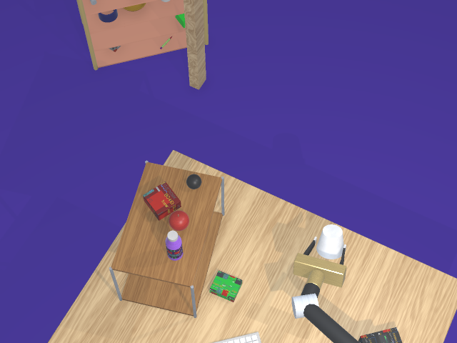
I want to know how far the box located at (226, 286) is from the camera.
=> 2.59 m
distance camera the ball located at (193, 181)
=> 2.46 m
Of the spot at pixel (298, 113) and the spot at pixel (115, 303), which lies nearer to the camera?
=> The spot at pixel (115, 303)
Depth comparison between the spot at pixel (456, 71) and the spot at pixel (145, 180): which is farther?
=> The spot at pixel (456, 71)
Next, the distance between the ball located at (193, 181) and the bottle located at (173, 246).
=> 0.25 m
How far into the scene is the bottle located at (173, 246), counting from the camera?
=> 2.30 m
